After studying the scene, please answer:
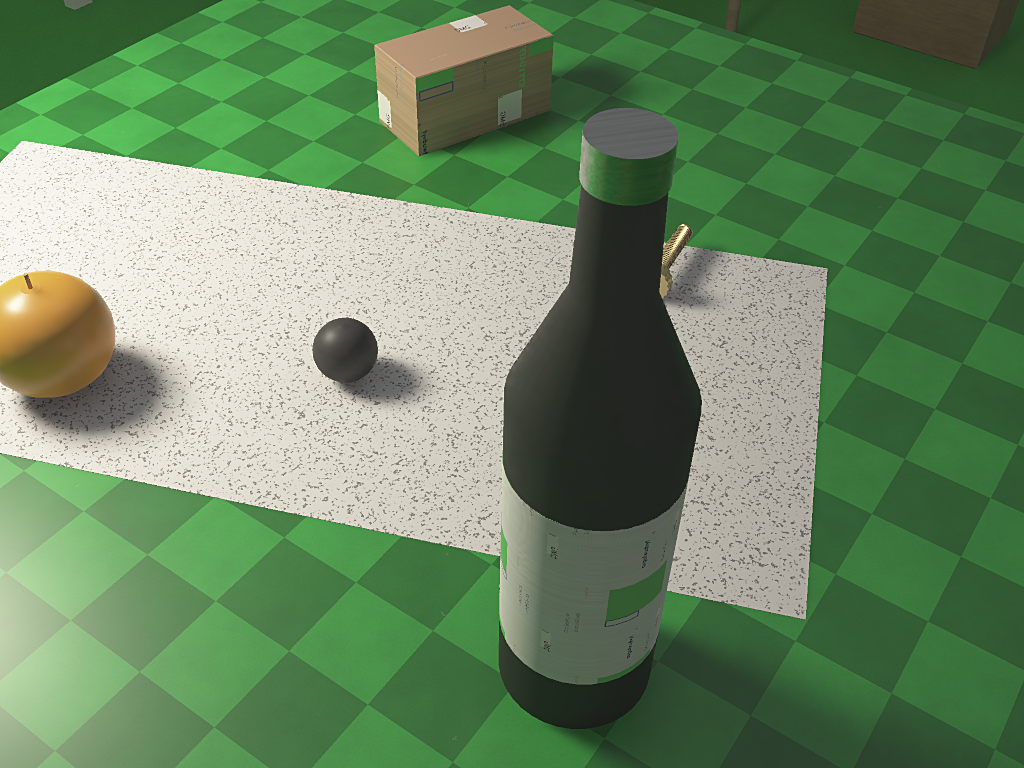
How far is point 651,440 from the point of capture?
15.90 inches

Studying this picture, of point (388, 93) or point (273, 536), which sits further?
point (388, 93)

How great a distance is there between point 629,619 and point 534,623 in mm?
41

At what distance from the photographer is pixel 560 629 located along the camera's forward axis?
479 mm

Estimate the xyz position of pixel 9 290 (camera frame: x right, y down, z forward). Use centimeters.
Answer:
(-29.0, -5.4, 64.8)

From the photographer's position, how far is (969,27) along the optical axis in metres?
2.367

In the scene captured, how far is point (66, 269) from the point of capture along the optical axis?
77.4 centimetres

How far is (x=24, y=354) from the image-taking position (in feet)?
2.089

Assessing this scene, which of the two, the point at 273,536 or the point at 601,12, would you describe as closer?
the point at 273,536

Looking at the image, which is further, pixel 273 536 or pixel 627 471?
pixel 273 536

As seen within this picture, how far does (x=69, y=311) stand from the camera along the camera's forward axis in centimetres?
64.6

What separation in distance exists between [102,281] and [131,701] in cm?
33.1

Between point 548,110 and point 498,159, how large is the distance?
8.3 cm

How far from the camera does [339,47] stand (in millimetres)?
1009

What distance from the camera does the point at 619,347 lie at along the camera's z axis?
1.273 feet

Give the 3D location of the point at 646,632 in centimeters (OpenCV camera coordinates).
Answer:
(5.9, 11.0, 49.7)
